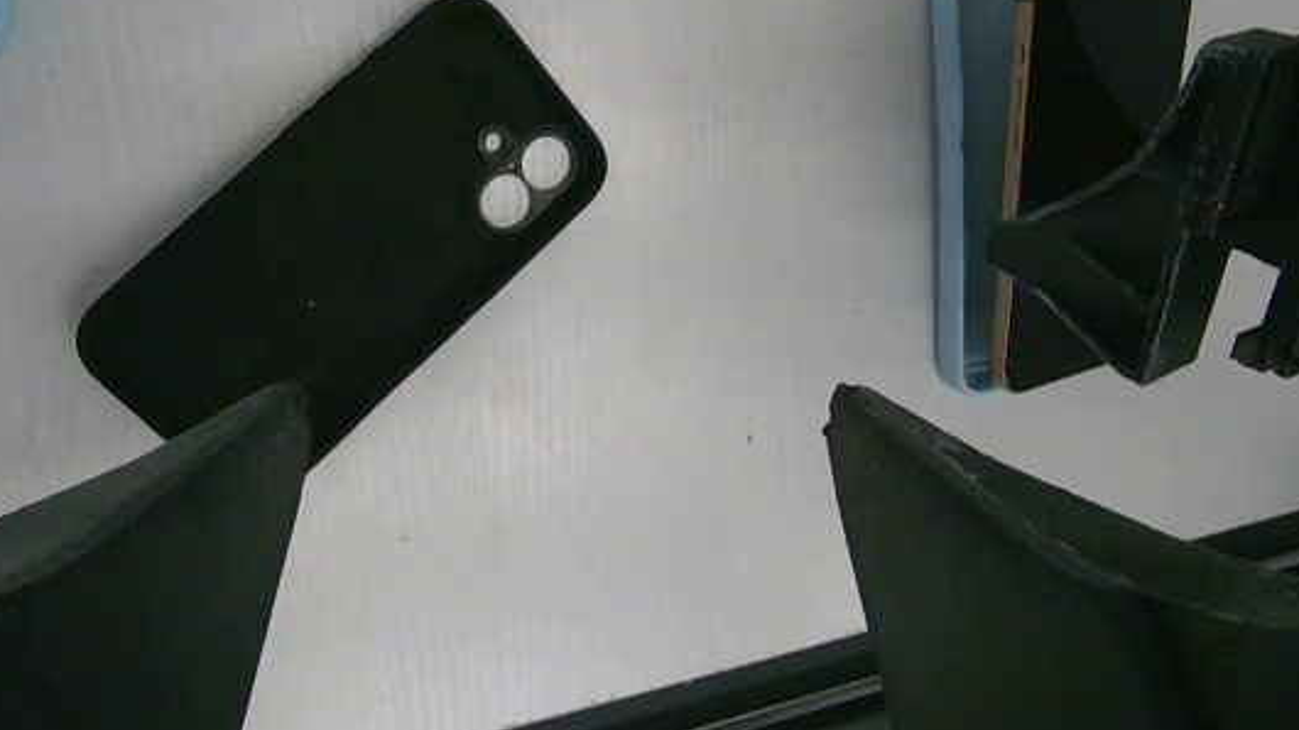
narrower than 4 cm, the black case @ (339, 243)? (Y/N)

N

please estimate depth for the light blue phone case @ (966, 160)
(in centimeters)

about 34.9 cm

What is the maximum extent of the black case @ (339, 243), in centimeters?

about 15.1 cm

